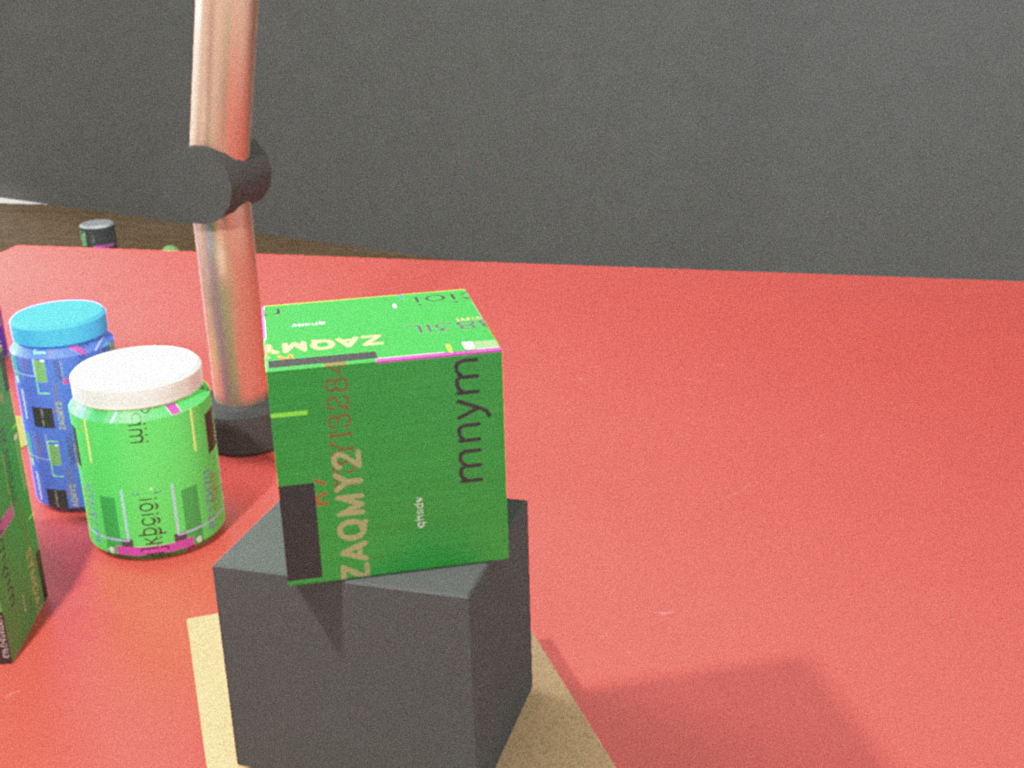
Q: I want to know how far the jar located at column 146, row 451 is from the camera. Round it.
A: From the look of it, the jar located at column 146, row 451 is 73 centimeters from the camera.
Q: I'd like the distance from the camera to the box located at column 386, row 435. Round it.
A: Looking through the camera, the box located at column 386, row 435 is about 42 centimeters away.
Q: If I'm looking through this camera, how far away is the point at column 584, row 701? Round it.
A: Looking through the camera, the point at column 584, row 701 is about 62 centimeters away.
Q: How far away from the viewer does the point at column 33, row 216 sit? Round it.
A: Seen from the camera, the point at column 33, row 216 lies at a depth of 560 centimeters.
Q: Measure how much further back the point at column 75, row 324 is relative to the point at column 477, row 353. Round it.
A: Compared with the point at column 477, row 353, the point at column 75, row 324 is farther from the lens by 36 centimeters.
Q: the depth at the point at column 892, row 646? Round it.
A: The distance between the lens and the point at column 892, row 646 is 65 centimeters.
